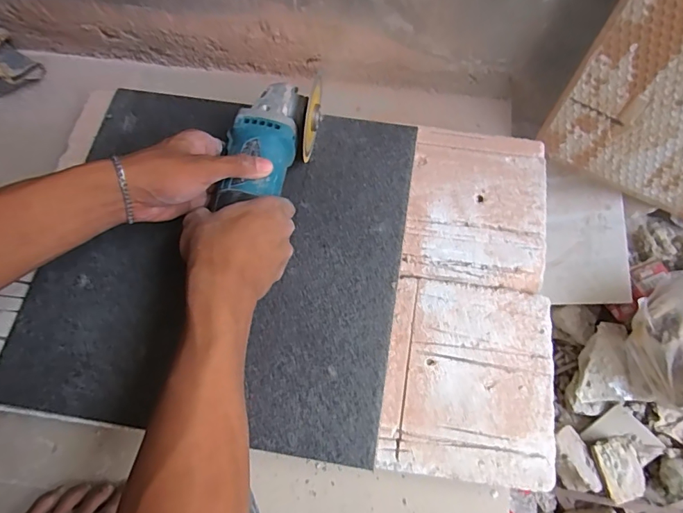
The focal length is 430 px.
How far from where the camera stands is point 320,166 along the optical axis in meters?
0.519

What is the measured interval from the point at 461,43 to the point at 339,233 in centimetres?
31.1

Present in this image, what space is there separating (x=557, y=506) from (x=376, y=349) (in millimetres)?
357

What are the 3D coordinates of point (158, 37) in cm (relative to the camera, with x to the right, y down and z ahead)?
(-25.7, -30.9, 61.7)

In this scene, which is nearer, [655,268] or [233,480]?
[233,480]

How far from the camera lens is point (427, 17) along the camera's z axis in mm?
547

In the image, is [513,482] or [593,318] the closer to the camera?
[513,482]

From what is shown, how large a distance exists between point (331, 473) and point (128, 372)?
0.242 m

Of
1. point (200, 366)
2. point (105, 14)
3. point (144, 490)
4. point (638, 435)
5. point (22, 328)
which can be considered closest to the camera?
point (144, 490)

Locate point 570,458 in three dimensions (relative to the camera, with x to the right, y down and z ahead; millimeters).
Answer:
(283, 250, 527)

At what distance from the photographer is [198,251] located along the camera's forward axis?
0.342 m

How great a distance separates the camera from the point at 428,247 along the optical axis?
0.489 metres

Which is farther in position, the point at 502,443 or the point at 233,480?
the point at 502,443

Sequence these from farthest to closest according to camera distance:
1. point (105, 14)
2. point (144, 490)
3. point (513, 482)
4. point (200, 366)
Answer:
point (105, 14)
point (513, 482)
point (200, 366)
point (144, 490)

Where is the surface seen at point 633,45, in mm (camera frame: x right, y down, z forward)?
(312, -225, 457)

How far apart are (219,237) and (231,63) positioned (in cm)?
41.0

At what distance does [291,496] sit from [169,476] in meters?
0.248

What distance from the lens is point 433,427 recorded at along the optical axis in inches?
16.73

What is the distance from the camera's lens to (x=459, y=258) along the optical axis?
0.485m

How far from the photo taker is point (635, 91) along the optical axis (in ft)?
1.598

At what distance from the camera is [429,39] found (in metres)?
0.575

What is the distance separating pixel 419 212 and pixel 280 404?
0.853 feet

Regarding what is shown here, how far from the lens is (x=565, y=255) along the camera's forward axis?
60.7 cm
